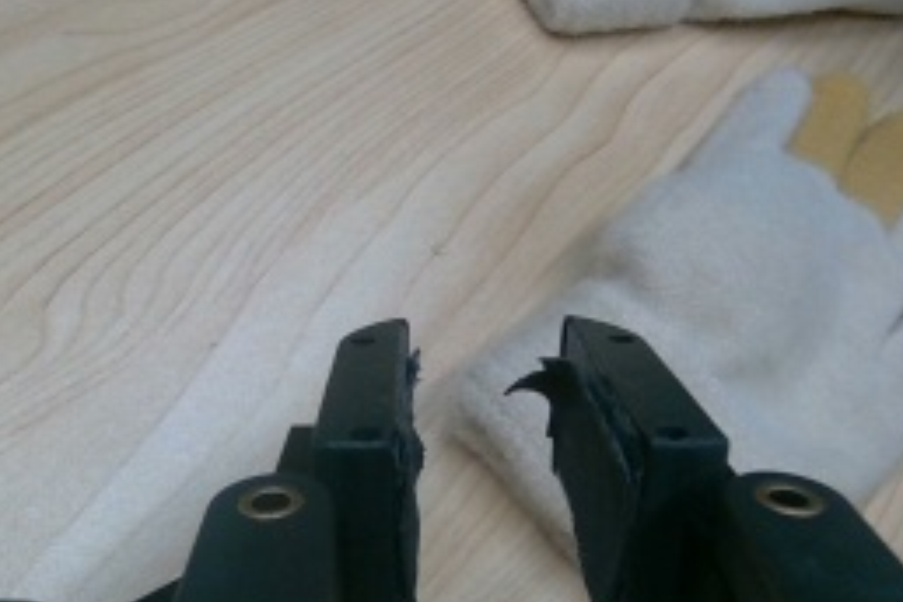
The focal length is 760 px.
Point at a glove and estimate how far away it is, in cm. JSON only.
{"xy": [775, 250], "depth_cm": 18.6}
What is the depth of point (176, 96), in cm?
20.7
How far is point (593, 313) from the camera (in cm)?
17.5
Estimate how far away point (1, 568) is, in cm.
14.2
